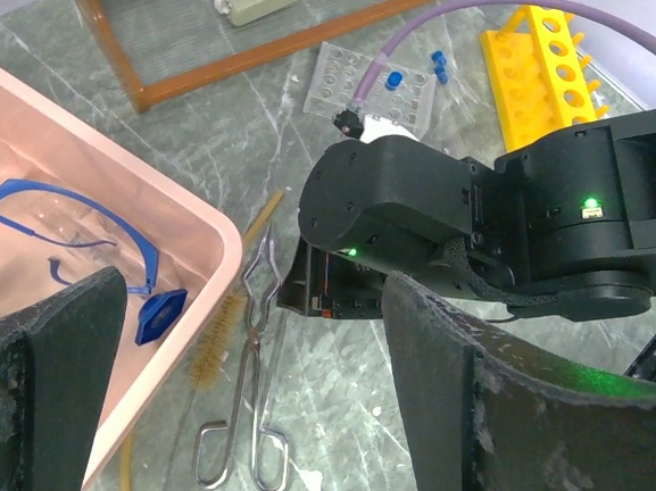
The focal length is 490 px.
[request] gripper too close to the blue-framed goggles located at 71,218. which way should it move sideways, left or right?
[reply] right
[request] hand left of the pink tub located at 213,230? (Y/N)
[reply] N
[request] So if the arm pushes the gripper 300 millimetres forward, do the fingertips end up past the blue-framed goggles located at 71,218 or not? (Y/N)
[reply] Y
